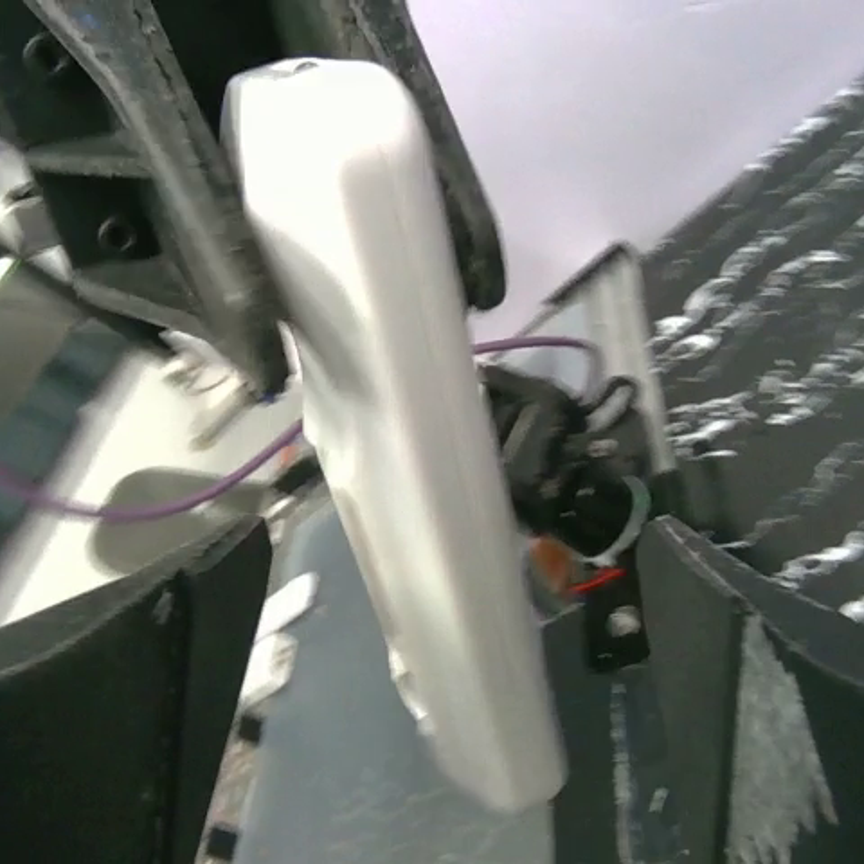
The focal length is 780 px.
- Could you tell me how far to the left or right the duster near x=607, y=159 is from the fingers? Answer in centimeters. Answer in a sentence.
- I can't find the duster in this picture.
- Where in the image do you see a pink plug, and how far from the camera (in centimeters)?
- The camera can't see the pink plug from here.
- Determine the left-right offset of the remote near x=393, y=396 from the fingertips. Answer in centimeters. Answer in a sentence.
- It comes to 0.5 centimeters left.
